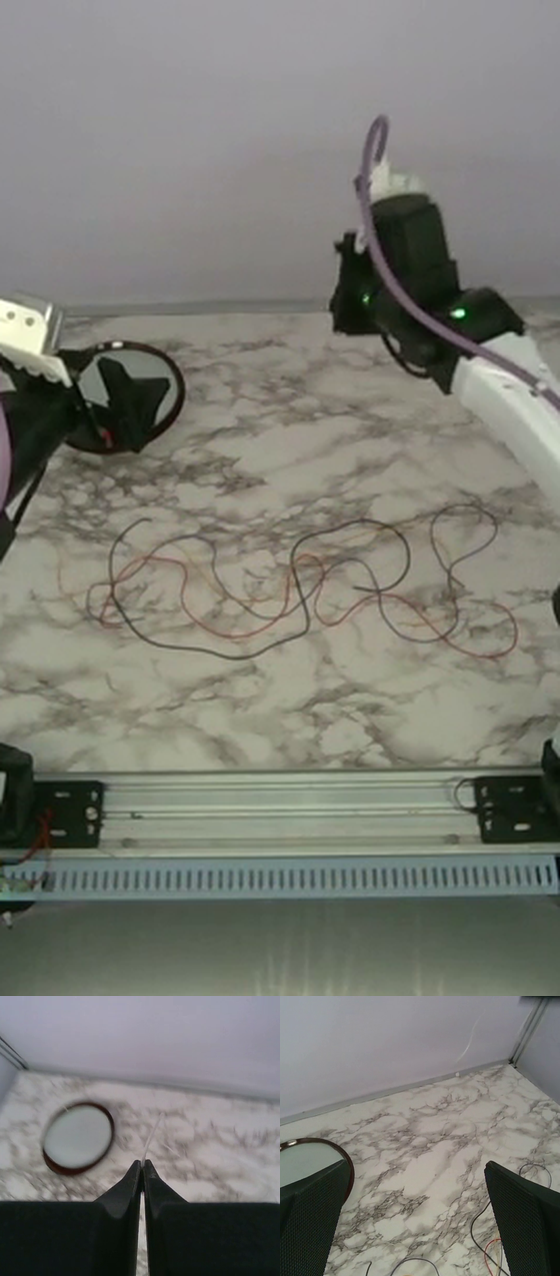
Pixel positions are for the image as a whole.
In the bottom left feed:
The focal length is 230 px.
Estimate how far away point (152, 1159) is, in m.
0.53
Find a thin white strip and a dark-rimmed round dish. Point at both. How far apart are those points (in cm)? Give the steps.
Thin white strip: at (152, 1131), depth ≈ 55.8 cm
Dark-rimmed round dish: at (78, 1136), depth ≈ 58.1 cm
Offset across the image ≈ 18.9 cm
Depth offset = 58.1 - 55.8 = 2.3 cm
Straight-line distance = sqrt(offset across the image^2 + depth offset^2) = sqrt(18.9^2 + 2.3^2) = 19.0 cm
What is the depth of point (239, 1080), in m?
0.54
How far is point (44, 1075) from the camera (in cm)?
72.5
